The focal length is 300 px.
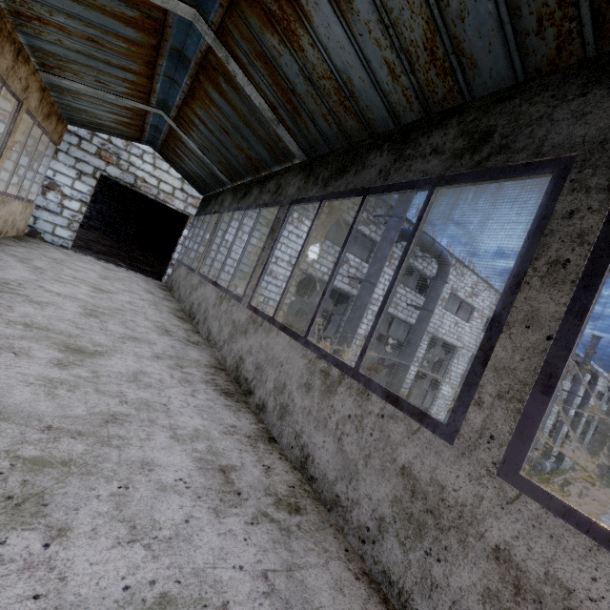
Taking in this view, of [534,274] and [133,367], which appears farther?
[133,367]

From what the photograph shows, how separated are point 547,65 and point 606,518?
32421 mm

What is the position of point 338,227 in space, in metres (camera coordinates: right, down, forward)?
(1.94, -4.45, 17.48)

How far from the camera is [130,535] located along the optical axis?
49.8 inches

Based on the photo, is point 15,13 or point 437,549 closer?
point 437,549

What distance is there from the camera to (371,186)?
107 inches

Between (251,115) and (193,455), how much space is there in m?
4.02

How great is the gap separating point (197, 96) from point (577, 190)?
4895mm

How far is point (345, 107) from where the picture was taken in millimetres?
2887

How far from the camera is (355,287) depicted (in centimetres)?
1317

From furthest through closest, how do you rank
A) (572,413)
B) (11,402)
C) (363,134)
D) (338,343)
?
(572,413)
(338,343)
(363,134)
(11,402)

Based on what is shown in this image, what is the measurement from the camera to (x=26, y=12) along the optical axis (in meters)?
3.49

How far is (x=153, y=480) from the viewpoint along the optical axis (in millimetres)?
1599

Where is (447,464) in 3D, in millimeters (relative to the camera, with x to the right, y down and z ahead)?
(688, 771, 1473)

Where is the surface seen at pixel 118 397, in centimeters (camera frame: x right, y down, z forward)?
(-136, 68, 222)

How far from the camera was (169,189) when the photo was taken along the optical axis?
8.86m

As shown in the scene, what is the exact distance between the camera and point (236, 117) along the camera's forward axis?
4.28 metres

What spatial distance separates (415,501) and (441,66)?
2.69 meters

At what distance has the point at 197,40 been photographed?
11.3 ft

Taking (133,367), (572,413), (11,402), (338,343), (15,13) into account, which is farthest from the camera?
(572,413)

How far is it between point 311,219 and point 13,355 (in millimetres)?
10111

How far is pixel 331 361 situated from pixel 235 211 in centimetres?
445

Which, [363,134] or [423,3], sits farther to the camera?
[363,134]
